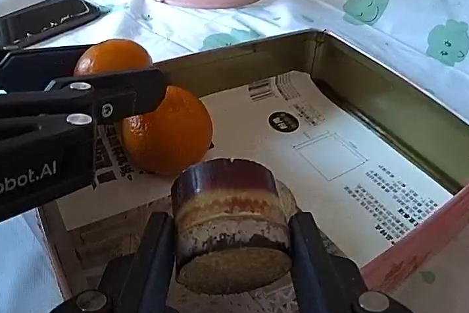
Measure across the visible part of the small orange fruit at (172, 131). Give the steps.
Real span ≈ 4.5 cm
Edges: (132, 162), (205, 107)
Span in the image = √((205 - 132)² + (162 - 107)²) = 91 px
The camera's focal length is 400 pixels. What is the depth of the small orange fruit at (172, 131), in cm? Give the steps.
Distance from the camera = focal length · real span / span in the image = 400 · 4.5 / 91 = 19.8 cm
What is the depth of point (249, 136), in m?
0.237
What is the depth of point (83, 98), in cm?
11.6
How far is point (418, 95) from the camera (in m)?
0.210
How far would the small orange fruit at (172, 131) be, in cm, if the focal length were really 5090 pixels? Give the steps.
Distance from the camera = focal length · real span / span in the image = 5090 · 4.5 / 91 = 251.7 cm
